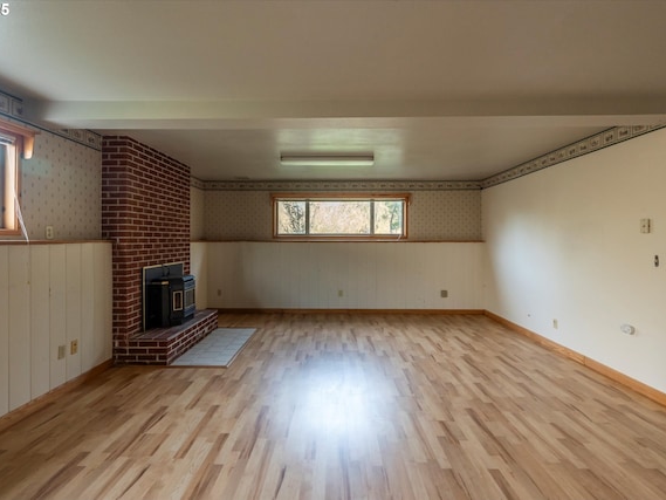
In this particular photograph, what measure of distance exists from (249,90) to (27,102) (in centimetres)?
177

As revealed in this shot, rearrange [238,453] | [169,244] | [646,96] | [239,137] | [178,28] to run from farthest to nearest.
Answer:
1. [169,244]
2. [239,137]
3. [646,96]
4. [238,453]
5. [178,28]

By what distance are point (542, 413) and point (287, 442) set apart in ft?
6.22

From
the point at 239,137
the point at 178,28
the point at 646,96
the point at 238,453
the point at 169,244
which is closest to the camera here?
the point at 178,28

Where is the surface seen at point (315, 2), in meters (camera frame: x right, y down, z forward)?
(-0.08, -1.10, 1.54)

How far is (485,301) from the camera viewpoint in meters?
6.04

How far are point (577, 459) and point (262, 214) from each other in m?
5.39

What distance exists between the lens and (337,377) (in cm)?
328

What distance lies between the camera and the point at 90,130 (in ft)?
10.9

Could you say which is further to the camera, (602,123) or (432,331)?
(432,331)

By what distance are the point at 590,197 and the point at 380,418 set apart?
3.09 m

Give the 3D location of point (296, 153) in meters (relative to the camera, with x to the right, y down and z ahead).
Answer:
(-0.46, -1.20, 4.30)

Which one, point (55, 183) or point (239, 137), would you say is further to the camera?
point (239, 137)

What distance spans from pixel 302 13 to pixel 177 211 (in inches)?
143

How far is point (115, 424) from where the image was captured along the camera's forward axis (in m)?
2.40

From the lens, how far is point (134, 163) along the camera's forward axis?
3635mm

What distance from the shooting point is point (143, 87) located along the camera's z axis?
7.96ft

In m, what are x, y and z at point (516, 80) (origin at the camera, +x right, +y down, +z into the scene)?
(1.22, -1.13, 2.30)

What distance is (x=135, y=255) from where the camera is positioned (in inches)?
144

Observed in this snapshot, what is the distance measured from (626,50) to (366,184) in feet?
14.4

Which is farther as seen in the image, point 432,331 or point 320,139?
point 432,331

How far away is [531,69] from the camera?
7.06 ft

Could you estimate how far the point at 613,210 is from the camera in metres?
3.28
